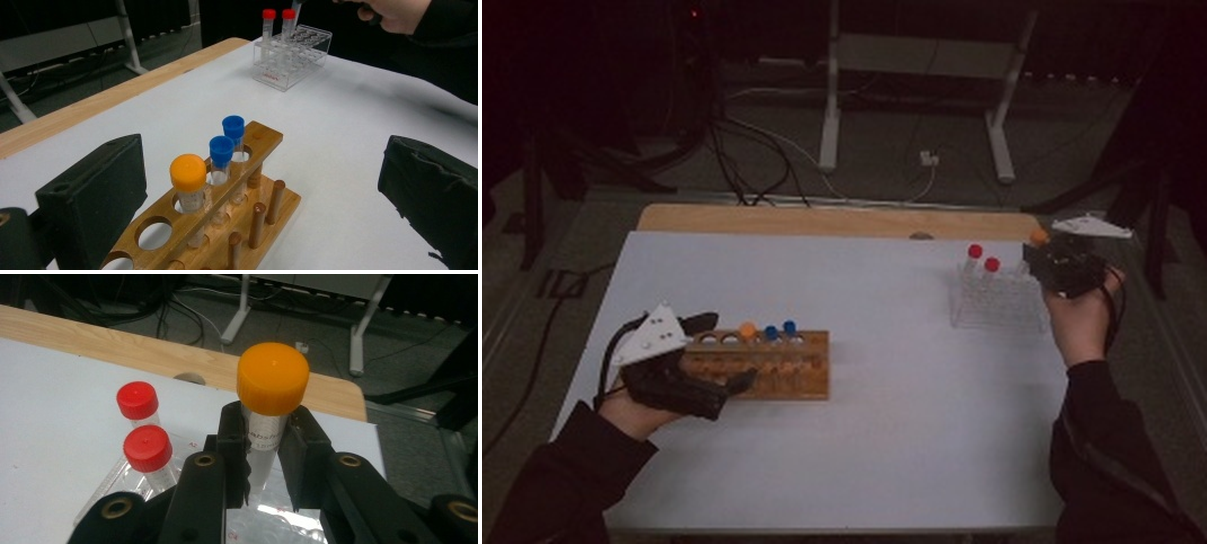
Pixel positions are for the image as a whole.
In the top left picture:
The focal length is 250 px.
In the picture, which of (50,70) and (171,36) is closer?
(50,70)

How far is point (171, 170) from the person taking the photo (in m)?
0.138

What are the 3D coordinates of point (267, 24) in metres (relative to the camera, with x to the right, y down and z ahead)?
(0.049, -0.192, 0.419)

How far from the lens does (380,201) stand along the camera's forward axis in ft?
0.896

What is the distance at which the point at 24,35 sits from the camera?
4.262ft

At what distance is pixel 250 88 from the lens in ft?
1.517

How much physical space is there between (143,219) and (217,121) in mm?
236

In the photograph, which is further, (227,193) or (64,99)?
(64,99)

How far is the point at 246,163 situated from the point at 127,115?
0.884 ft

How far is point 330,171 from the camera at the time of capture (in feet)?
1.005

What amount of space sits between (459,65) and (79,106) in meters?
0.612

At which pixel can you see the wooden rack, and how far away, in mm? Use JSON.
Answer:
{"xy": [225, 215], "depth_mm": 234}

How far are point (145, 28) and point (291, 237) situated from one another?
2441 millimetres

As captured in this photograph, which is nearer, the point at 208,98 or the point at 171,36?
the point at 208,98

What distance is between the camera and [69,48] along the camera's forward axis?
1.478 metres

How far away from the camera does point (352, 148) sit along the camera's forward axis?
34.1 cm

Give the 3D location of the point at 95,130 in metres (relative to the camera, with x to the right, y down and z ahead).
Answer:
(-0.212, -0.008, 0.359)

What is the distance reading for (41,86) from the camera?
5.387ft
